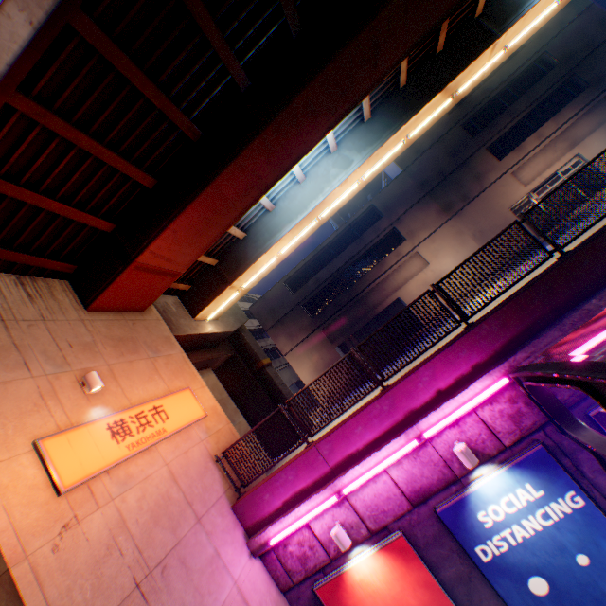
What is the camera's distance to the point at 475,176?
25828mm

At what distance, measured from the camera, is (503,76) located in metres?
25.7

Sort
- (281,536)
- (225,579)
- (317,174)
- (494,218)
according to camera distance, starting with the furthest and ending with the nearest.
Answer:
(494,218), (317,174), (281,536), (225,579)

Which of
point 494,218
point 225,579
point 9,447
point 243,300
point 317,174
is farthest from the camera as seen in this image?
point 243,300

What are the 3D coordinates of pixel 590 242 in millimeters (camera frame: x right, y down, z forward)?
(5939, -1243, 6262)

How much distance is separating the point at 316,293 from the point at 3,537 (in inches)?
1010

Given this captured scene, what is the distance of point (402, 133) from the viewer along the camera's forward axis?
12453mm

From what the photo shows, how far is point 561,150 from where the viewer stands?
2452 cm

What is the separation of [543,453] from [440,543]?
2.98m

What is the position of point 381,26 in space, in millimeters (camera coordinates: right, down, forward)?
(1856, -6581, 7199)

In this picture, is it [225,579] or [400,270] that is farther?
[400,270]

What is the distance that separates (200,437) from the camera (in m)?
8.85

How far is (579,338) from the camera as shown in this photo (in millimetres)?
5402

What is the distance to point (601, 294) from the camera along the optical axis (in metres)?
5.99

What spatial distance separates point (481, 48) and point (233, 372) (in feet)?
61.4

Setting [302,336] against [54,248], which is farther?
[302,336]

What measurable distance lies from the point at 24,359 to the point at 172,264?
4342 mm

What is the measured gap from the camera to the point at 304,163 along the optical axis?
1252 cm

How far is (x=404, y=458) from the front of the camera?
694 cm

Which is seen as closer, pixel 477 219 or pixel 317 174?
pixel 317 174

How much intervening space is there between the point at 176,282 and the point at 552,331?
498 inches

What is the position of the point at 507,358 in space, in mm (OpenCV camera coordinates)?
(4301, 1168, 6387)

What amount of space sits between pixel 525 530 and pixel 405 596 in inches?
116
